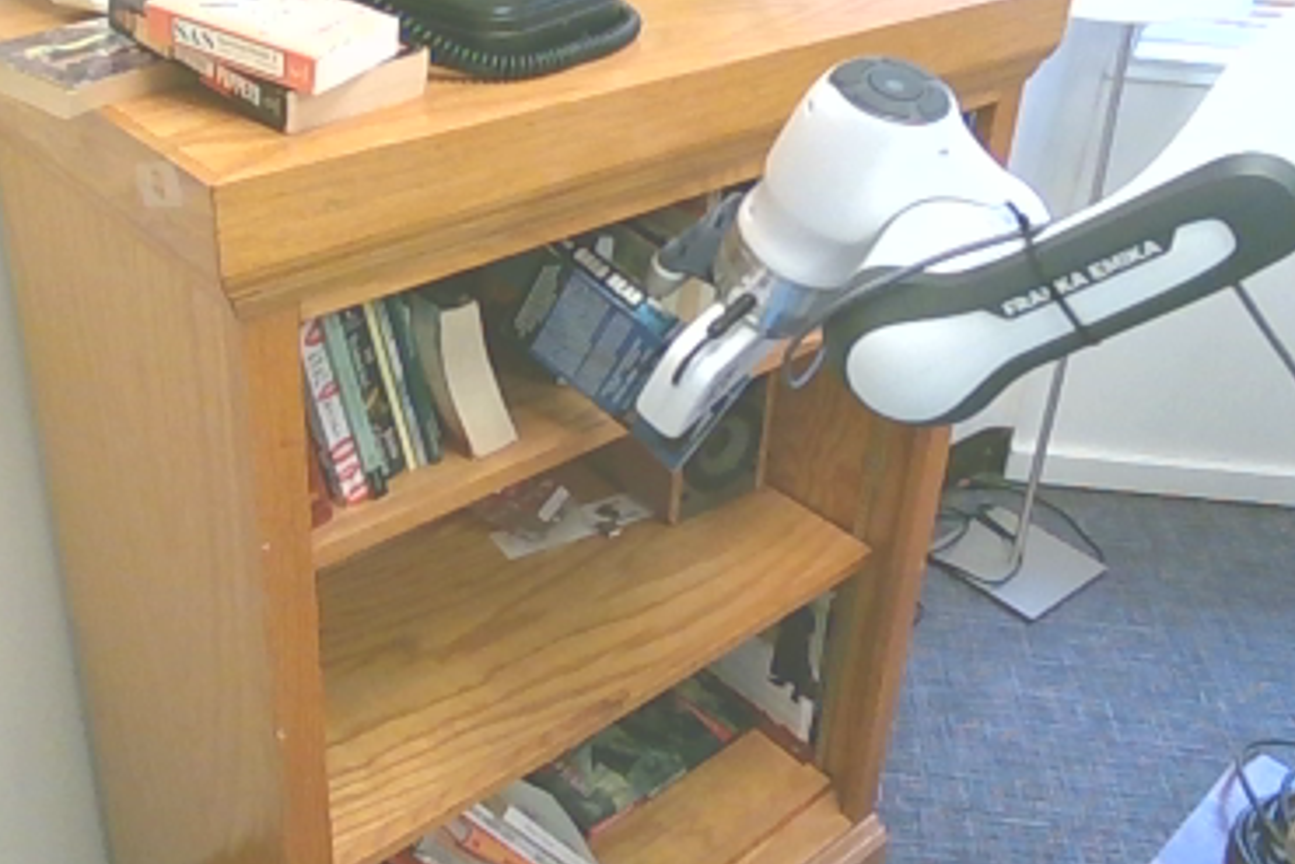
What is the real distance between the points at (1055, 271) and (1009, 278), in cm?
2.3
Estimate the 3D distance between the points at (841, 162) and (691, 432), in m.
0.284
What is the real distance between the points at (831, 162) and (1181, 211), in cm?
20.0
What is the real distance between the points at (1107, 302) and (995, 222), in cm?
11.3
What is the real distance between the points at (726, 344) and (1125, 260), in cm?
26.6
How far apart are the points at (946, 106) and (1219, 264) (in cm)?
18.5
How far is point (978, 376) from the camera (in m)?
0.734
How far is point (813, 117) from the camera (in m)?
0.797
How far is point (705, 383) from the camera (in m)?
0.870
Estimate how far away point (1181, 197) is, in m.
0.650
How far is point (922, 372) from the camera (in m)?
0.739
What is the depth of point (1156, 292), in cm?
67.5
